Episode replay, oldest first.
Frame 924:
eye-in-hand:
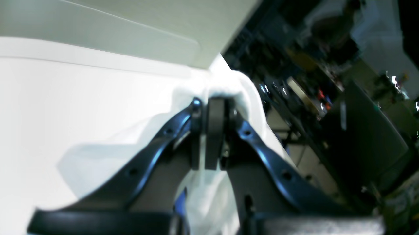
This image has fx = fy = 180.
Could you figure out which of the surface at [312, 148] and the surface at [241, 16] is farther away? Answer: The surface at [312, 148] lies farther out.
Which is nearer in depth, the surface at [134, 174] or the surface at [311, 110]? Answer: It's the surface at [134, 174].
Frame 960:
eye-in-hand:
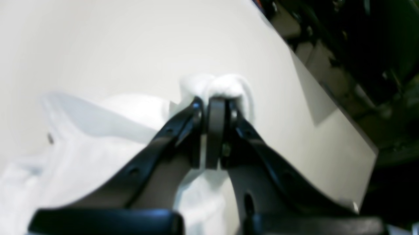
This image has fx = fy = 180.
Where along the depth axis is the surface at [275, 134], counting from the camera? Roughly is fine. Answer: 41 cm, roughly.
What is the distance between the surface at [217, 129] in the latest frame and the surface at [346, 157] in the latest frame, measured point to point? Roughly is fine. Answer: Just about 52 cm.
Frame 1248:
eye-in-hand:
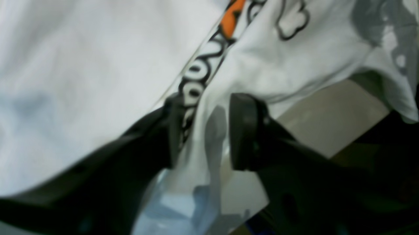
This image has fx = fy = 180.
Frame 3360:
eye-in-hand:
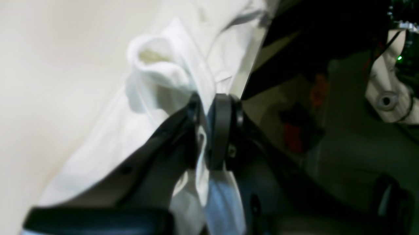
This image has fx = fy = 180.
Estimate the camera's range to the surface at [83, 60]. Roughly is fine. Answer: It's roughly 18 cm from the lens.
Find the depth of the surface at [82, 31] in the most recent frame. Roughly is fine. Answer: It's about 18 cm away.
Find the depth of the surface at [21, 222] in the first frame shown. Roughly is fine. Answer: It's roughly 24 cm from the lens.
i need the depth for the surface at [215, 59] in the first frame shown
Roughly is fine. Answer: About 60 cm from the camera.
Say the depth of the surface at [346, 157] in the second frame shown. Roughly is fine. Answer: It's roughly 47 cm from the lens.
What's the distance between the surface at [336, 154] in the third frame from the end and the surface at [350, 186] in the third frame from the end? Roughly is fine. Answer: Best guess: 8 cm.
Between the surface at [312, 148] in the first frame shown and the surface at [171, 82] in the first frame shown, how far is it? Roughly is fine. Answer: Estimated: 51 cm.
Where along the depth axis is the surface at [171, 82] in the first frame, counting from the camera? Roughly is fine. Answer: Estimated at 57 cm.
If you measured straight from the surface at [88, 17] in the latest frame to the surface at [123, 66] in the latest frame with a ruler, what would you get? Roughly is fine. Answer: About 6 cm, straight-line.
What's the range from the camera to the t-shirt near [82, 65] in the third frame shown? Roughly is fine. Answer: I'd estimate 13 cm.
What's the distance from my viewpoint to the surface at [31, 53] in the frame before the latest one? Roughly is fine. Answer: Around 12 cm.
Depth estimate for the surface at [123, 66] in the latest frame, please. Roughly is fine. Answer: It's about 19 cm away.
